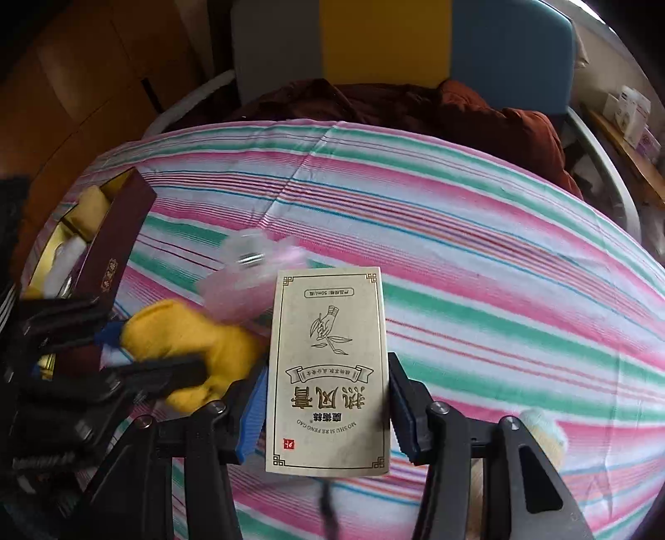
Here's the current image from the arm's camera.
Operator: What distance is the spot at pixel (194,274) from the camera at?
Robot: 0.191 m, roughly.
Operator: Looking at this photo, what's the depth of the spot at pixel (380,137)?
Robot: Somewhere near 0.243 m.
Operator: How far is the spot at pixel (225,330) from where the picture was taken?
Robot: 0.123 m.
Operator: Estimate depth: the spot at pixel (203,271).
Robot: Roughly 0.191 m from the viewpoint.
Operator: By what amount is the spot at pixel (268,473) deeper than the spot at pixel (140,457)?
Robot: 0.075 m farther.
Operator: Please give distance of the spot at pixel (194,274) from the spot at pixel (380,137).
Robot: My estimate is 0.236 m.
